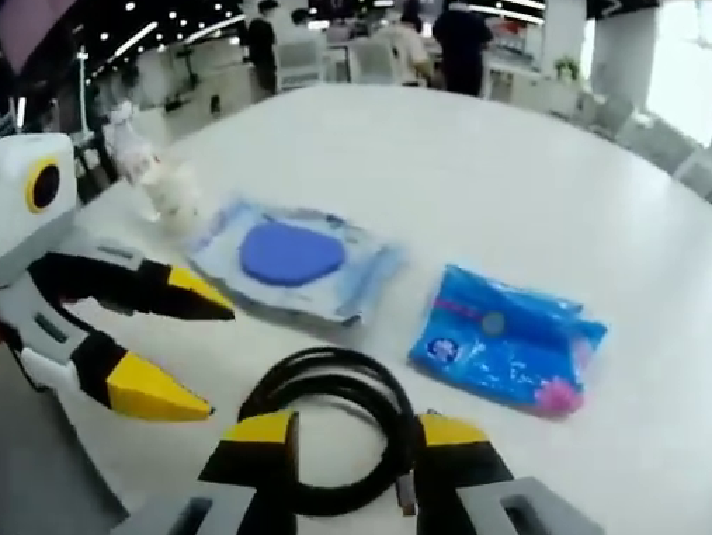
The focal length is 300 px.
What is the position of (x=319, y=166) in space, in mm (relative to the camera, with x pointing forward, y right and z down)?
(427, -54, -152)

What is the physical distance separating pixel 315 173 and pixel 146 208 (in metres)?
0.288

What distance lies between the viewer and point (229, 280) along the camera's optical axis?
0.251 m

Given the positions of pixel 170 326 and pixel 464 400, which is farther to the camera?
pixel 170 326

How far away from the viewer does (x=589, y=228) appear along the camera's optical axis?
305 millimetres

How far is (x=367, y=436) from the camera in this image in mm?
161

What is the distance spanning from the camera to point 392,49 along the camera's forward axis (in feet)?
6.474

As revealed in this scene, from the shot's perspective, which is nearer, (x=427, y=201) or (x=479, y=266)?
(x=479, y=266)

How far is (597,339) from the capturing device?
15.3 cm

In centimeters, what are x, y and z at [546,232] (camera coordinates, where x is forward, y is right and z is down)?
(29.7, 22.4, -4.5)

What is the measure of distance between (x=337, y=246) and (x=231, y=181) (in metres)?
0.254

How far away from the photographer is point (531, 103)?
7.183ft

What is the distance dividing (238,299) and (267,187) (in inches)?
7.97

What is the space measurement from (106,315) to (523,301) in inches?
15.46

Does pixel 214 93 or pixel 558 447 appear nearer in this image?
pixel 558 447

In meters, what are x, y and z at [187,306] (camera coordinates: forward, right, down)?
(0.147, -0.094, 0.021)

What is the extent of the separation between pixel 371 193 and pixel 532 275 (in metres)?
0.211

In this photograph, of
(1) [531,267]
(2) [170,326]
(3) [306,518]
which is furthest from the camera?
(1) [531,267]

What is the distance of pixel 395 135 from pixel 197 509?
0.572 meters

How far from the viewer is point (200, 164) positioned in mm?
499

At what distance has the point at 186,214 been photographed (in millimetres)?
315

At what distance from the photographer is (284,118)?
2.198 feet

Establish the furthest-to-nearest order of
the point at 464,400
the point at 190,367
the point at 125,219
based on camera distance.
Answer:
the point at 125,219 > the point at 190,367 > the point at 464,400
